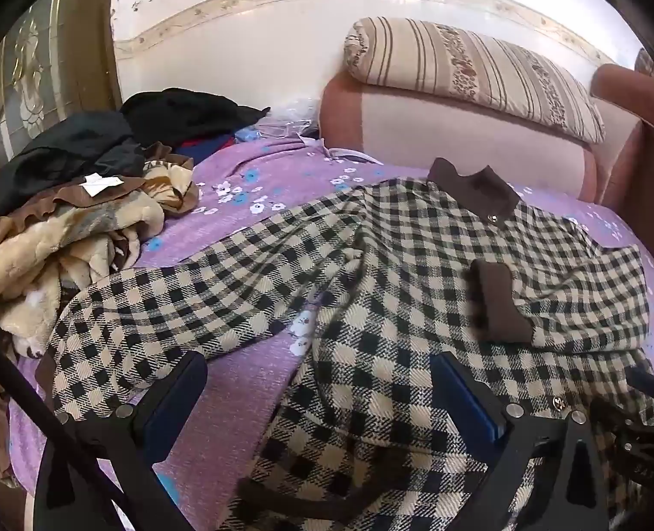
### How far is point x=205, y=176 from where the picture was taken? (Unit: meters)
0.423 m, roughly.

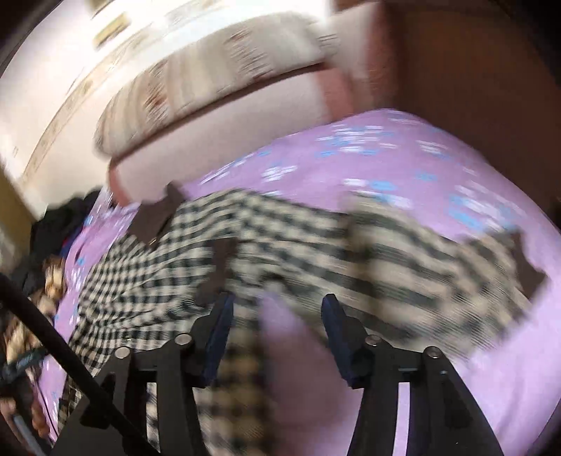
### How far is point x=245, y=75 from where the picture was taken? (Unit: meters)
0.403 m, roughly.

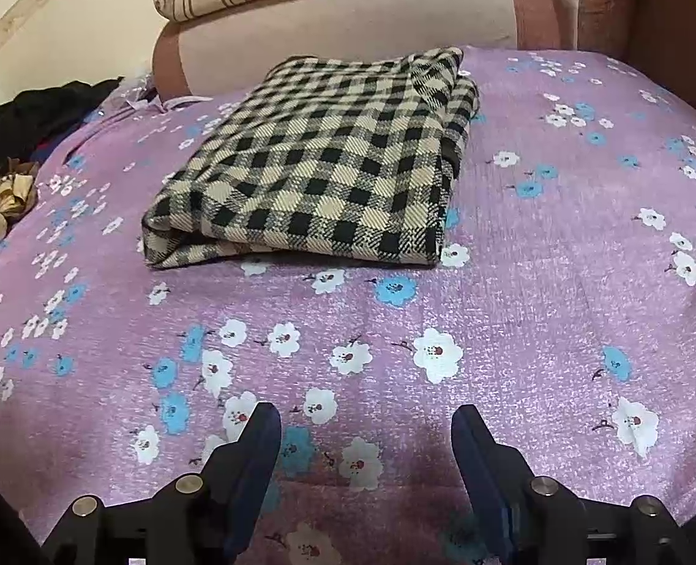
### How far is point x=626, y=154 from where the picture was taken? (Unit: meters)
0.255 m, roughly.

